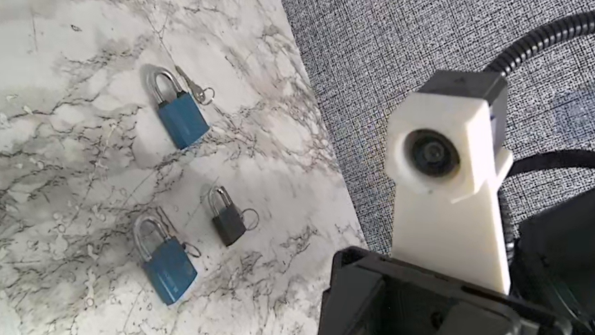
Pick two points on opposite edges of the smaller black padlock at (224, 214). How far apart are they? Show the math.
True size ≈ 5.2 cm
Edges: (212, 188), (237, 239)
Size in the image = √((237 − 212)² + (239 − 188)²) = 57 px
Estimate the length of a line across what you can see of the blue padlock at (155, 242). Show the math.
True size ≈ 6.5 cm
Edges: (140, 214), (183, 294)
Size in the image = √((183 − 140)² + (294 − 214)²) = 91 px
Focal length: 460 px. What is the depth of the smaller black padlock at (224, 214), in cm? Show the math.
Depth = focal length × true size / size in the image = 460 × 5.2 / 57 = 42.0 cm
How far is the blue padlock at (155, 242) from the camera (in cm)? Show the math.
Depth = focal length × true size / size in the image = 460 × 6.5 / 91 = 32.9 cm
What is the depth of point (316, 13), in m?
0.813
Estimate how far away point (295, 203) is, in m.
0.571
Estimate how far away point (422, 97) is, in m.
0.168
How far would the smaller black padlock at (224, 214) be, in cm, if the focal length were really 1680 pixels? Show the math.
Depth = focal length × true size / size in the image = 1680 × 5.2 / 57 = 153.3 cm
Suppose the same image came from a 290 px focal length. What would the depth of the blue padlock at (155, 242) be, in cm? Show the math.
Depth = focal length × true size / size in the image = 290 × 6.5 / 91 = 20.7 cm
